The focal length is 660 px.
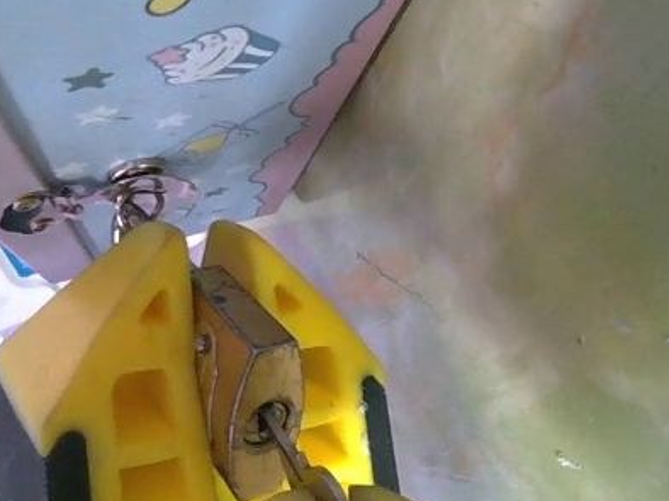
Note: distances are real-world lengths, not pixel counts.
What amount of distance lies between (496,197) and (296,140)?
6.0 centimetres

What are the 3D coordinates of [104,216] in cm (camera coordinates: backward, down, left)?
(-14.2, -0.7, 5.0)

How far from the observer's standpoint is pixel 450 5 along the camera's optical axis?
98 mm

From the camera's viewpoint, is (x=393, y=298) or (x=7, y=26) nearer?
(x=7, y=26)

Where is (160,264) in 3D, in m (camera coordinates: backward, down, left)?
(-0.100, 0.002, 0.026)

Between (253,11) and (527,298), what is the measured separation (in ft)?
0.193

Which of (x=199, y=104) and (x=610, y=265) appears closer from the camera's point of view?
(x=610, y=265)

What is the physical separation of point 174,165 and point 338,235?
2.40 inches

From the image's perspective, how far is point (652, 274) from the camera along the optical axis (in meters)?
0.076

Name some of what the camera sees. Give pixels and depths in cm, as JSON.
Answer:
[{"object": "padlock", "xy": [243, 394], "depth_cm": 9.2}, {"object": "key", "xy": [286, 442], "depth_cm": 9.7}]

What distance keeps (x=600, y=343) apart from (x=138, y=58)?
2.94 inches

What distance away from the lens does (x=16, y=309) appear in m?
0.393

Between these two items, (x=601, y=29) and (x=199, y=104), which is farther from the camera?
(x=199, y=104)

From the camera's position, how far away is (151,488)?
9.6 cm

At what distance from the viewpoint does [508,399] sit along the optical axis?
0.120 meters

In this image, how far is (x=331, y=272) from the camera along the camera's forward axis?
201mm

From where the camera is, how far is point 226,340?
0.095 metres

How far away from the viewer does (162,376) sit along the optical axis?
9.8cm
